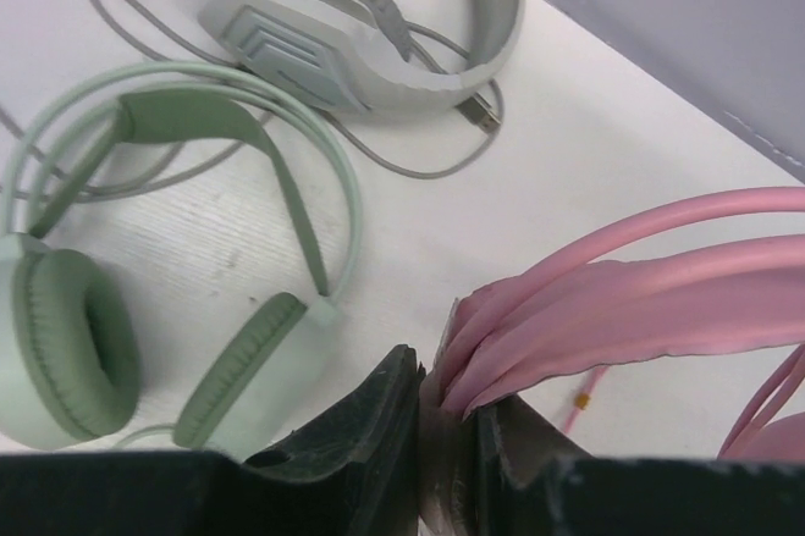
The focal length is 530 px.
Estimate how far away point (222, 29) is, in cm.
28.5
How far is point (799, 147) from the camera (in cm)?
47.4
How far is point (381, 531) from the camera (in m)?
0.073
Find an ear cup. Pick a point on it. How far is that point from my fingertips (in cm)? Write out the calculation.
Where the fingertips would meet: pixel (446, 359), depth ~ 14.9 cm
Ear cup: pixel (73, 326), depth ~ 24.1 cm
Forward = object depth - fingertip depth = 24.1 - 14.9 = 9.2 cm
Right of the fingertips ~ -17.5 cm
Down from the fingertips ~ -0.4 cm
Total distance = sqrt(forward**2 + right**2 + down**2) = sqrt(9.2**2 + (-17.5)**2 + (-0.4)**2) = 19.8 cm
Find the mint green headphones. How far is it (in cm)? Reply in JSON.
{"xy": [45, 341], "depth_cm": 23.2}
